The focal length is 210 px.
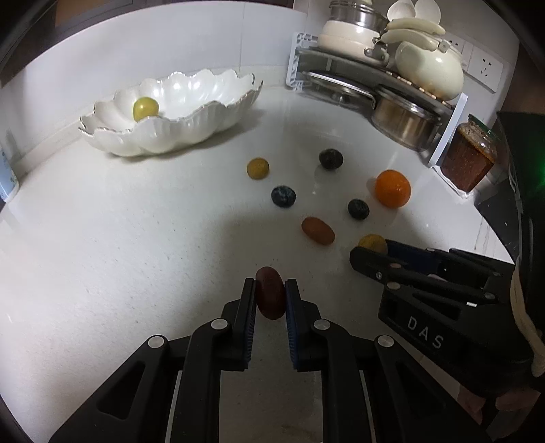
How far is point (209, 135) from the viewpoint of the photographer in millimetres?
225

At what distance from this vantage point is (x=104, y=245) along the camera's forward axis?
0.146 metres

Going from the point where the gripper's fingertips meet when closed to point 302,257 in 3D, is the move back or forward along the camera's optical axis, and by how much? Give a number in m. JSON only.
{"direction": "forward", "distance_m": 0.032}

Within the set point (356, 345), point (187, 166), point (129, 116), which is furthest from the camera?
point (129, 116)

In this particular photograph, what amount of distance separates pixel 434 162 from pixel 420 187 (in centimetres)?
9.6

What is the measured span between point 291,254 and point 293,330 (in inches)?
3.60

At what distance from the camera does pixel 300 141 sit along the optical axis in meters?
0.276

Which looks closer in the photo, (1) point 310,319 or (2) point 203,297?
(1) point 310,319

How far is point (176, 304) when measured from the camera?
0.129 metres

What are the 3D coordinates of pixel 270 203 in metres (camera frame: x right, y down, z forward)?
(0.000, -0.026, 0.195)

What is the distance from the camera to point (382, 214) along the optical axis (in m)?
0.204

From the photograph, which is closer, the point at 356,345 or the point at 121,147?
the point at 356,345

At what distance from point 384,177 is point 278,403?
229mm

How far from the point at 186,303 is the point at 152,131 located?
0.165 metres

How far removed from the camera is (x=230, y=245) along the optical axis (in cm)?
16.3

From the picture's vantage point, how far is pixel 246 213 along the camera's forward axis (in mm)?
184

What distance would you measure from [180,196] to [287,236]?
0.110 metres

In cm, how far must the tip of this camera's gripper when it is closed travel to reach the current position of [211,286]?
4.3

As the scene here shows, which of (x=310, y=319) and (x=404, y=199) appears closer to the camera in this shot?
(x=310, y=319)

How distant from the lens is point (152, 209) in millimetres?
177

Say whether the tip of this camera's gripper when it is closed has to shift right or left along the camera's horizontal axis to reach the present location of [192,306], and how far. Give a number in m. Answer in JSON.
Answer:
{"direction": "left", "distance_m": 0.052}

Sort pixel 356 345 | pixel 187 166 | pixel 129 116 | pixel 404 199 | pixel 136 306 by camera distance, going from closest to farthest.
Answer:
pixel 356 345, pixel 136 306, pixel 404 199, pixel 187 166, pixel 129 116

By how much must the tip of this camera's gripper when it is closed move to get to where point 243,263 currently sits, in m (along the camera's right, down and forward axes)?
(-0.020, -0.011, 0.024)

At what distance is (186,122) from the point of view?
0.179 meters

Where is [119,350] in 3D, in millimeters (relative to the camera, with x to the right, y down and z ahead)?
(-104, 83, 99)

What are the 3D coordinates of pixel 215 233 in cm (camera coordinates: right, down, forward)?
(-4.5, 0.2, 16.8)

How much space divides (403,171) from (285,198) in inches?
8.79
